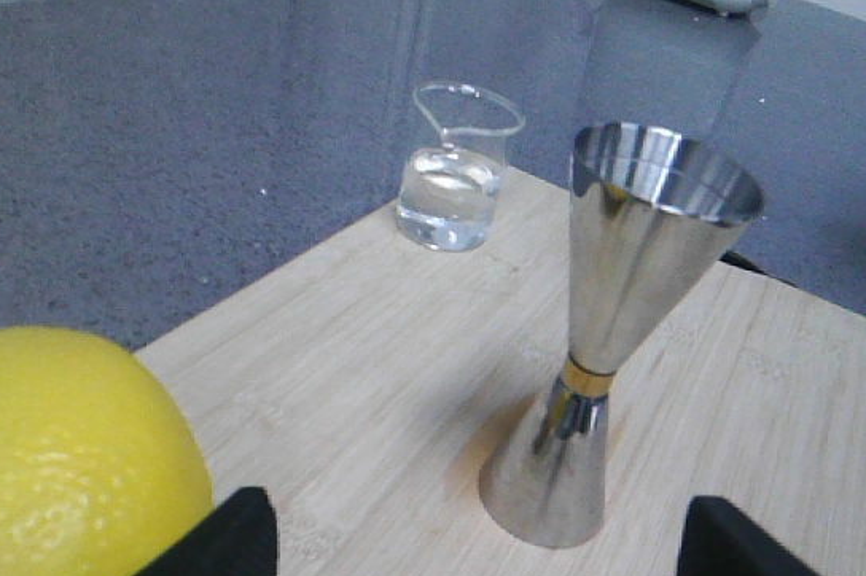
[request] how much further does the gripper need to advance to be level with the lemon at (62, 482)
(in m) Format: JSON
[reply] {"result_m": 0.033}
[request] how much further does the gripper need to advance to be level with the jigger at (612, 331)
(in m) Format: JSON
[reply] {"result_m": 0.089}
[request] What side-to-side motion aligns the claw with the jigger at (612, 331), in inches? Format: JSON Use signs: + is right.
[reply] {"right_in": 1.3}
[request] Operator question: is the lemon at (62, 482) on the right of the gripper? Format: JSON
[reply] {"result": false}
